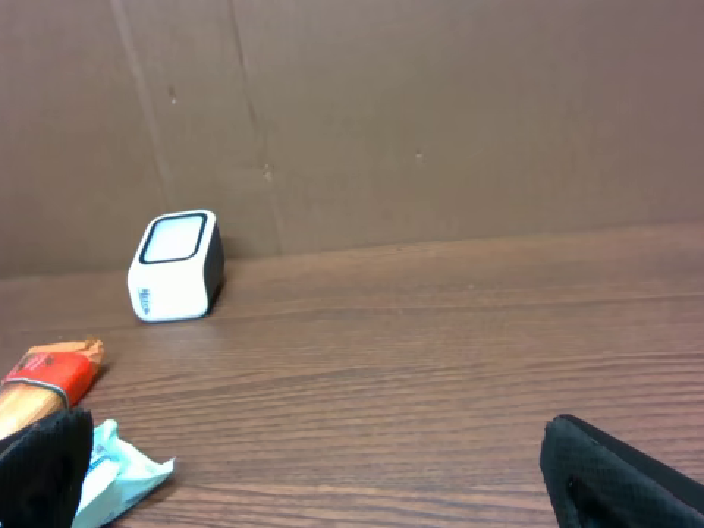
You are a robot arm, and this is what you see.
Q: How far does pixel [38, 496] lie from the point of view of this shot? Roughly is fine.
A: Roughly 8 centimetres
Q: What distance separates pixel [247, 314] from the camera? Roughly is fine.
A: Roughly 52 centimetres
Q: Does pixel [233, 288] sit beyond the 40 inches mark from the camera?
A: No
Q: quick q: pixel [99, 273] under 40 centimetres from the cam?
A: No
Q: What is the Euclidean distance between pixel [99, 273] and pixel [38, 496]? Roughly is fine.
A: Roughly 69 centimetres
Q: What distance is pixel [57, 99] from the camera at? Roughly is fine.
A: Roughly 60 centimetres
